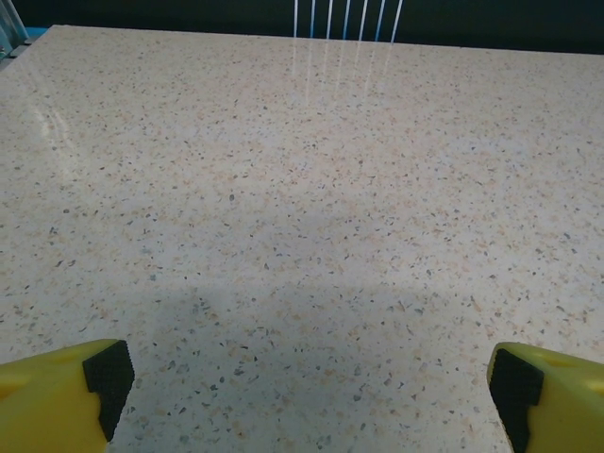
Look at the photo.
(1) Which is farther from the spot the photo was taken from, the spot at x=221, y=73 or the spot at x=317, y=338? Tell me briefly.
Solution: I think the spot at x=221, y=73.
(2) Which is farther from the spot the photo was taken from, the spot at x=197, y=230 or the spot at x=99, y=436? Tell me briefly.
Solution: I think the spot at x=197, y=230.
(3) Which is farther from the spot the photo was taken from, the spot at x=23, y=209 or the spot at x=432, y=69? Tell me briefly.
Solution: I think the spot at x=432, y=69.
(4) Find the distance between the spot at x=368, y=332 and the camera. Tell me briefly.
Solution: Looks like 179 mm.
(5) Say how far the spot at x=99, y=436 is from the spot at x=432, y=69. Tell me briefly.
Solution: Best guess: 389 mm.
